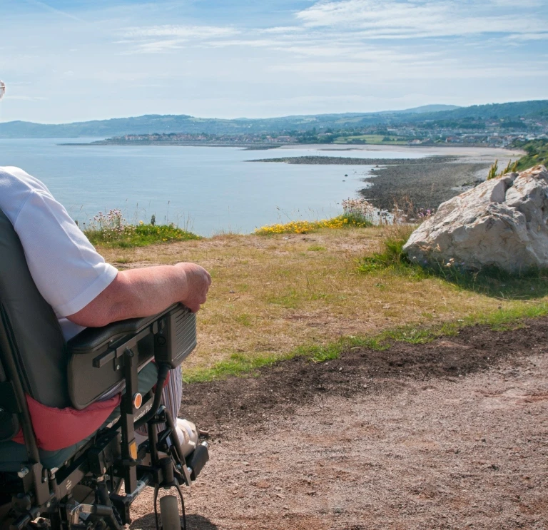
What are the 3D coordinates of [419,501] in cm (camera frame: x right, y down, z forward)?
(68, 110, 289)

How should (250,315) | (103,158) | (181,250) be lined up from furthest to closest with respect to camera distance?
(103,158), (181,250), (250,315)

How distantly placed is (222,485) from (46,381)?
1.58m

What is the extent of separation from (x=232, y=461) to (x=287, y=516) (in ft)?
1.95

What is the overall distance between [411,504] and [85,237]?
6.45 feet

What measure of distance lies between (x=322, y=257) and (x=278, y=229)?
10.8 feet

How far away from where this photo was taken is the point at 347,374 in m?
4.52

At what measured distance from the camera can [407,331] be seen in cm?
564

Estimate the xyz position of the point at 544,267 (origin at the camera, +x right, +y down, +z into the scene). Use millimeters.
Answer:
(3372, 36, 7758)

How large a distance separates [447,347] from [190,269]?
3.44 metres

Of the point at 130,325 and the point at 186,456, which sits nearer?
the point at 130,325

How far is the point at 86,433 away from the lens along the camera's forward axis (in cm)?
191

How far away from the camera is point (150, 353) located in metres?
2.26

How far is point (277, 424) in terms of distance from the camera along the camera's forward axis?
3.72 m

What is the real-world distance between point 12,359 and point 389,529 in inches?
71.0

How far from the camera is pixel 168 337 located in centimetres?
223

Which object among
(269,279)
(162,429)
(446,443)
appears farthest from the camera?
(269,279)

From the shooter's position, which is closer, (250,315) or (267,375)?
(267,375)

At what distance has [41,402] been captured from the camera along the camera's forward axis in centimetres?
176

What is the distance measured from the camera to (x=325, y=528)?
271 cm

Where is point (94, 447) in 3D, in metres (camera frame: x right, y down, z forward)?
(-0.59, 0.60, 2.05)

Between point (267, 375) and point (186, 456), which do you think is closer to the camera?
point (186, 456)

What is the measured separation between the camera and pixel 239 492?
3.01 m
